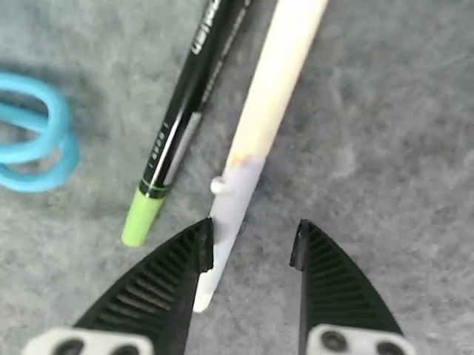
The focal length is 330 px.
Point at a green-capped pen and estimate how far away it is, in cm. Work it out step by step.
Position in the image: (185, 118)
Endpoints: (166, 112), (197, 126)
Size in pixels = sqrt((197 - 166)**2 + (126 - 112)**2) = 34 px
True size ~ 1.0 cm
Distance = focal length * true size / size in pixels = 330 * 1.0 / 34 = 9.7 cm
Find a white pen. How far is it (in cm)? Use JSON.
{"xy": [268, 103], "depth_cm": 9.8}
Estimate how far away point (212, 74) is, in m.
0.10
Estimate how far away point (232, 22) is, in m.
0.09
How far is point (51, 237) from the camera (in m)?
0.14
